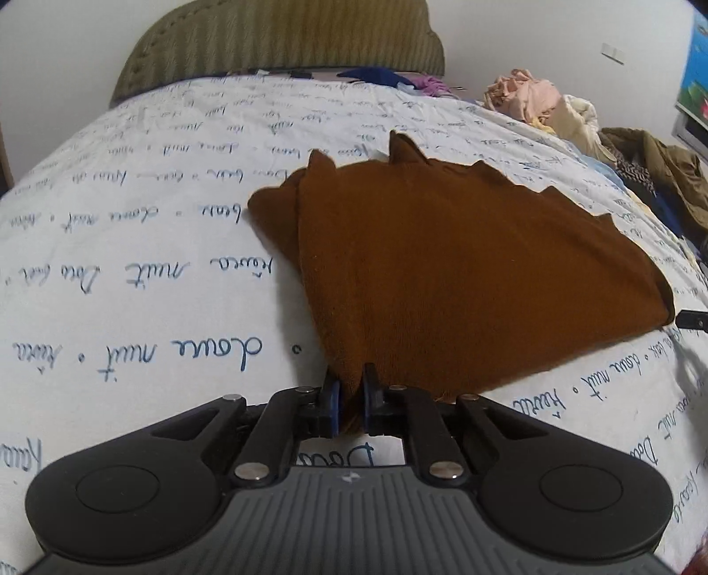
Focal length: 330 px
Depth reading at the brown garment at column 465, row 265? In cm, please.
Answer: The depth is 20.5 cm.
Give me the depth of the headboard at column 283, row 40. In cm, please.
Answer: It's roughly 103.3 cm from the lens.
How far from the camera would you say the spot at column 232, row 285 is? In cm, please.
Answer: Roughly 19.8 cm from the viewpoint.
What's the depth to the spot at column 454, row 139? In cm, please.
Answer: Its depth is about 50.9 cm.
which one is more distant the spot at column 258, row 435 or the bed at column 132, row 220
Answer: That's the bed at column 132, row 220.
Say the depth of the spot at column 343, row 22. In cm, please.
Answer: Roughly 116.1 cm.
